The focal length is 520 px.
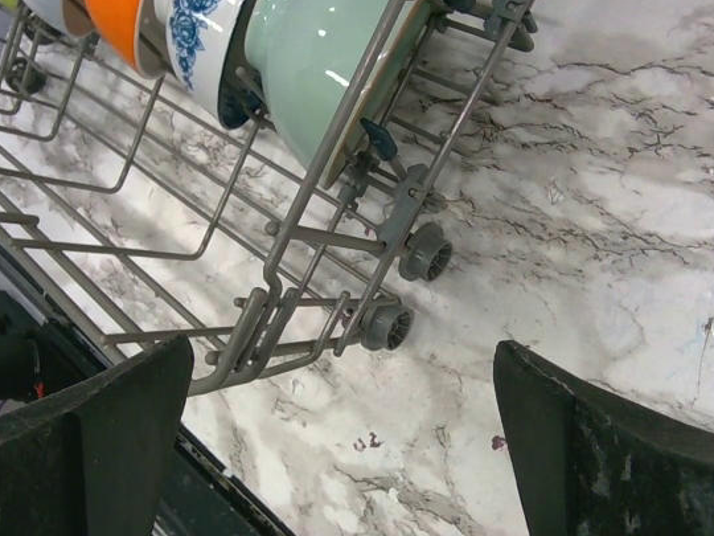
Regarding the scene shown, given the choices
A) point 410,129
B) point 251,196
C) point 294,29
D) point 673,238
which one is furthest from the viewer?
point 251,196

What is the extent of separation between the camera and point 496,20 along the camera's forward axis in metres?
0.211

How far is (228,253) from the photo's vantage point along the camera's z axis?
397 millimetres

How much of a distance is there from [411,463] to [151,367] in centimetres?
22.9

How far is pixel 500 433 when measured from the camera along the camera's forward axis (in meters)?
0.288

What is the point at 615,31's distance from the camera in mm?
274

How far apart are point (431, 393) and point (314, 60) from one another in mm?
198

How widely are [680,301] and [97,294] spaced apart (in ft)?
0.945

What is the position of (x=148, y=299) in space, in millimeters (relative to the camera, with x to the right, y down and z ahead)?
(-177, 27, 439)

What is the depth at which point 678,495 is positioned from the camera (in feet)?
0.199

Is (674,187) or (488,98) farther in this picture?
(488,98)

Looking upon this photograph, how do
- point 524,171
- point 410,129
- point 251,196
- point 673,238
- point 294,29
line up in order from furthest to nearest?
point 251,196, point 410,129, point 524,171, point 673,238, point 294,29

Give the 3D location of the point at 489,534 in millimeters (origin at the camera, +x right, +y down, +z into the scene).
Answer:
(76, 151, 287)

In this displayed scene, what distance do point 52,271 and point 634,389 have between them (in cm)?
51.4

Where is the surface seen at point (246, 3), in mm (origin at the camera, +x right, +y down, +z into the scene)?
(-48, -116, 229)

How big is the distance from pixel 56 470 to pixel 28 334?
0.503 meters

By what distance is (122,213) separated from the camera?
46.2cm

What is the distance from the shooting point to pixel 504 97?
0.986 ft

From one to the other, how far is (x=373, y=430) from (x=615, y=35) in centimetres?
26.4

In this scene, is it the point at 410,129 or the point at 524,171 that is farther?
the point at 410,129

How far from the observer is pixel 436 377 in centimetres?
30.9

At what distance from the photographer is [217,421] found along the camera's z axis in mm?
392

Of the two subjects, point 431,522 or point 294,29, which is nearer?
point 294,29
